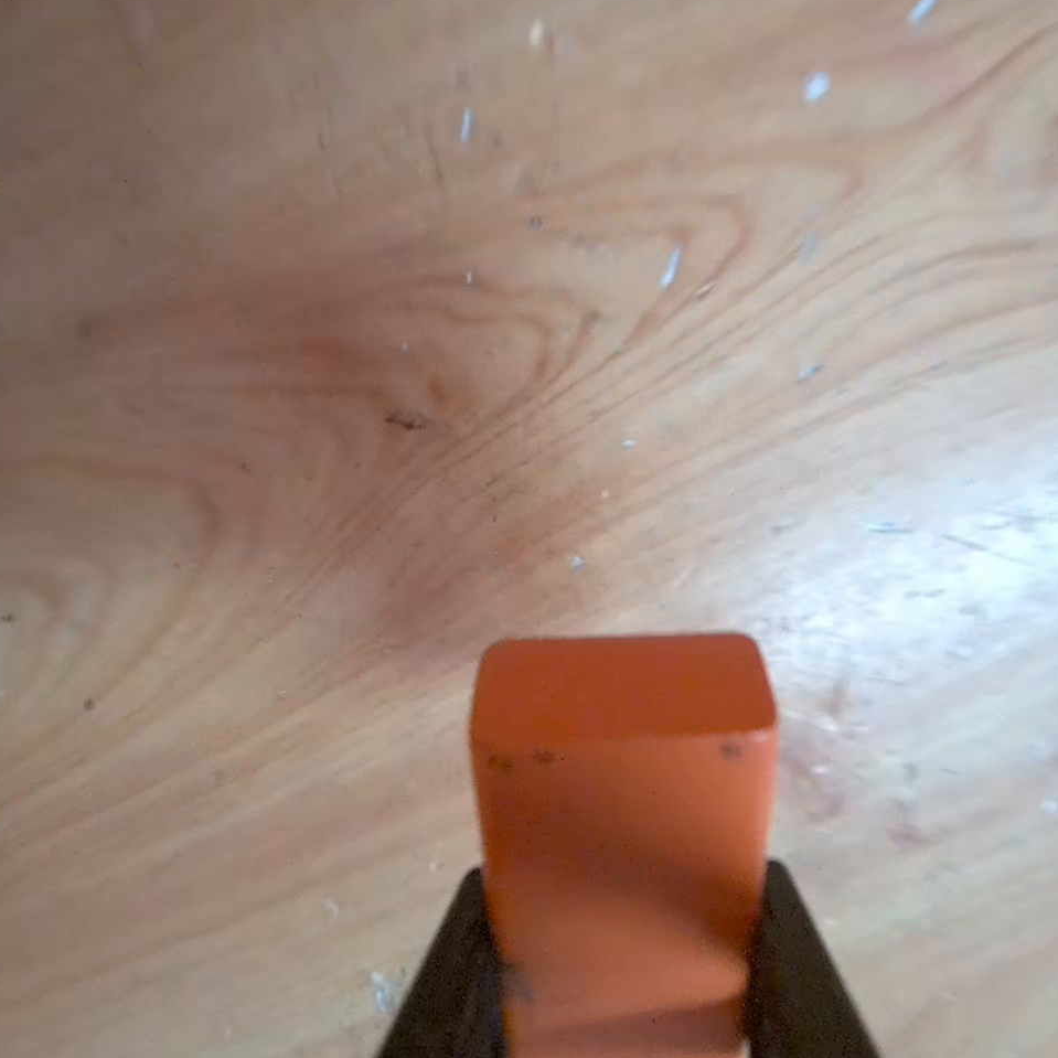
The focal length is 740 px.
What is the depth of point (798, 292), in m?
0.12
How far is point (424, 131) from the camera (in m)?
0.11
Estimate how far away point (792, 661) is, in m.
0.15
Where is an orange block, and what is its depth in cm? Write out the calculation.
Location: (624, 731)
Edge pixels: (485, 886), (764, 872)
Size in the image = √((764 - 485)² + (886 - 872)²) = 279 px
Physical size ≈ 2.9 cm
Distance from the camera = focal length · physical size / size in the image = 740 · 2.9 / 279 = 7.7 cm
